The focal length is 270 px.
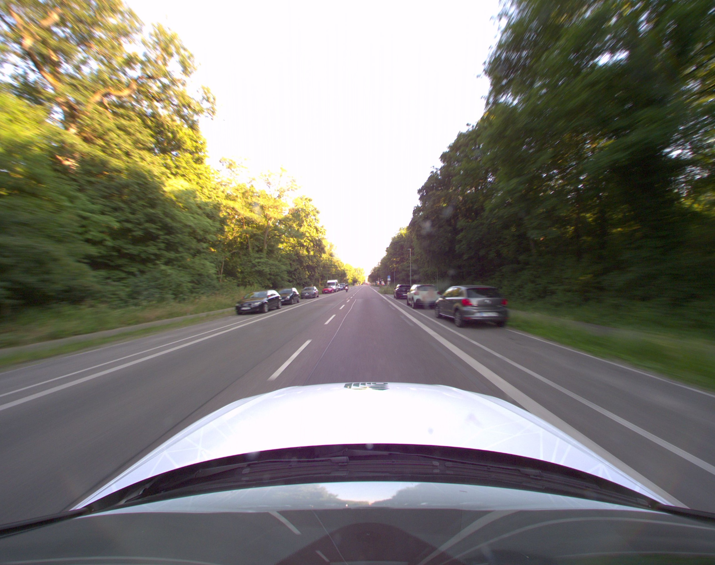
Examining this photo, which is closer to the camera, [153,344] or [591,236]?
[153,344]

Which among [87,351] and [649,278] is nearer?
[87,351]

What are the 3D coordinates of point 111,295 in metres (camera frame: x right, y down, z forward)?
(-13.50, 0.77, 14.39)

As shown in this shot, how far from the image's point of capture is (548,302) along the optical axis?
46.4 feet

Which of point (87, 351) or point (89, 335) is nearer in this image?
point (87, 351)

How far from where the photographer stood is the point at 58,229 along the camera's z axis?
12.3 meters

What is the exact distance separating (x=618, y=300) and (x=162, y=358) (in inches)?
608

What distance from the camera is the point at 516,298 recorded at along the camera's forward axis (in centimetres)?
1685

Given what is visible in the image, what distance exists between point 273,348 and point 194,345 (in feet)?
8.62

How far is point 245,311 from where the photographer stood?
607 inches

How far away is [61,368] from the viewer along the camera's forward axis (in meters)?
5.85

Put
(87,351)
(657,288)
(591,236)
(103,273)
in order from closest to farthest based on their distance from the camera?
(87,351)
(657,288)
(103,273)
(591,236)

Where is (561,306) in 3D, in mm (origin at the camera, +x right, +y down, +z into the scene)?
(9703, 1255, 13065)

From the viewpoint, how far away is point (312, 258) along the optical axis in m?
55.3

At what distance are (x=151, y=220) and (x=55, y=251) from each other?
8.90 metres

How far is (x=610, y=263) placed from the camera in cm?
1415

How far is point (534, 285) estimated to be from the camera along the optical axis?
1537 cm

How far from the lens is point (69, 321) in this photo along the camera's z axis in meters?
10.9

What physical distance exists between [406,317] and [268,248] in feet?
101

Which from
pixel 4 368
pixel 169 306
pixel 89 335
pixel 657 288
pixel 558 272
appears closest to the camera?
pixel 4 368

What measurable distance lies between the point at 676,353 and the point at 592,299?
370 inches

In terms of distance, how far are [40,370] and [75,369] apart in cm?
89

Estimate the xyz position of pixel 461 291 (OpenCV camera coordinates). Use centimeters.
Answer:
(340, 36, 918)
